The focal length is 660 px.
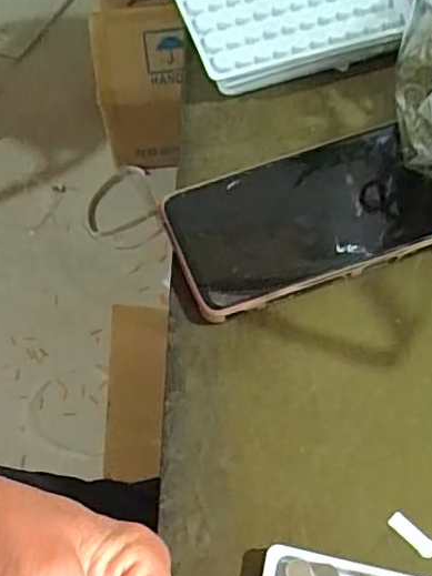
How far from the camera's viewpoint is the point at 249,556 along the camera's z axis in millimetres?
284

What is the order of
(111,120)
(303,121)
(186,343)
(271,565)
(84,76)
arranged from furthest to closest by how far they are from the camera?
(84,76) > (111,120) > (303,121) > (186,343) > (271,565)

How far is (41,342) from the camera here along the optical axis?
1.134 meters

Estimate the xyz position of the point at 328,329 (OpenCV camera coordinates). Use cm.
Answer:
(5.7, 2.1, 33.8)

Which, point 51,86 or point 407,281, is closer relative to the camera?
point 407,281

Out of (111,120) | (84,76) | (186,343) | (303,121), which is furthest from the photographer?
(84,76)

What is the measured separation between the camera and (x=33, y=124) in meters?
1.327

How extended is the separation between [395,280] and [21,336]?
895mm

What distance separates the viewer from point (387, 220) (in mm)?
403

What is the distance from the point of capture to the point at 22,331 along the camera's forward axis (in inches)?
44.98

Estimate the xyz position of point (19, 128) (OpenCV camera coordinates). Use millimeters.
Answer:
(-389, -312, 1344)

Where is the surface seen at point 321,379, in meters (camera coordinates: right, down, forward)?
(0.052, 0.045, 0.326)

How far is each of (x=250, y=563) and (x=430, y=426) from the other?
0.354 ft

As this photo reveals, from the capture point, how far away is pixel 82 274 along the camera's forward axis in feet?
3.957

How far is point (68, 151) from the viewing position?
1278mm

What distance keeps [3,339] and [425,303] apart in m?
0.917

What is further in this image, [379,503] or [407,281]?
[407,281]

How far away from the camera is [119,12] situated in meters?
1.133

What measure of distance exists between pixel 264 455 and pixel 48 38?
50.21 inches

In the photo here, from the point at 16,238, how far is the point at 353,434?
1044 millimetres

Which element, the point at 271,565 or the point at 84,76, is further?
the point at 84,76

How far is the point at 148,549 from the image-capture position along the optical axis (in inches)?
9.02

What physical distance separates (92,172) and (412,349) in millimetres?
1020
